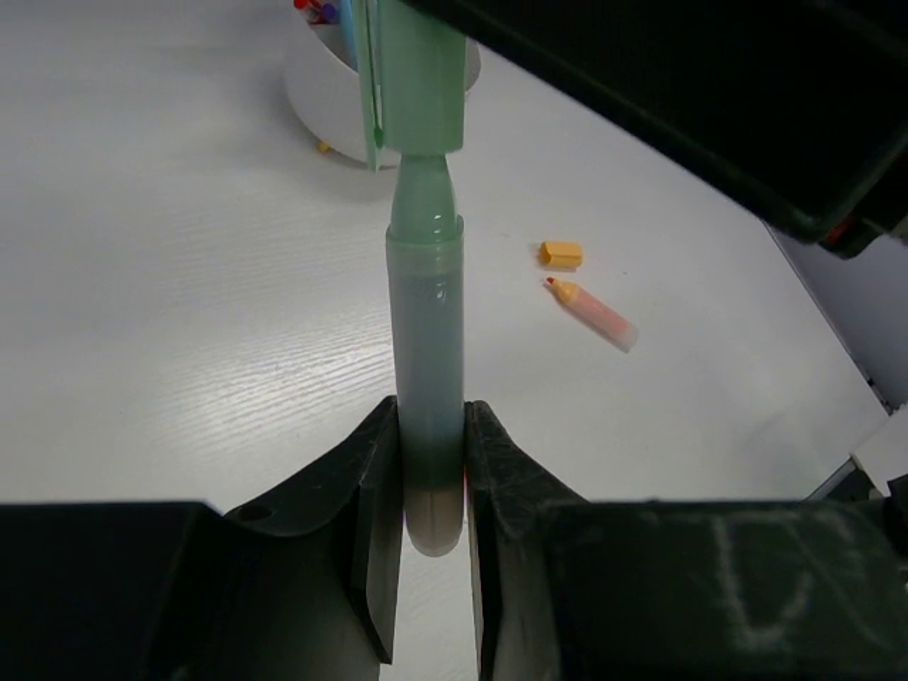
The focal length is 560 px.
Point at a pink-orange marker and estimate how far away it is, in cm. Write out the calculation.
Position in the image: (575, 298)
Edge pixels: (549, 278), (635, 343)
Apparent size = sqrt((635 - 549)^2 + (343 - 278)^2) = 108 px
Real size: about 10.4 cm
Distance = focal length * real size / apparent size = 560 * 10.4 / 108 = 53.9 cm
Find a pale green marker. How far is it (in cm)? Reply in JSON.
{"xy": [412, 57], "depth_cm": 8.5}
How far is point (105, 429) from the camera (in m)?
0.309
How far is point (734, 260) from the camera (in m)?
0.667
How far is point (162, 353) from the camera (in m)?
0.339
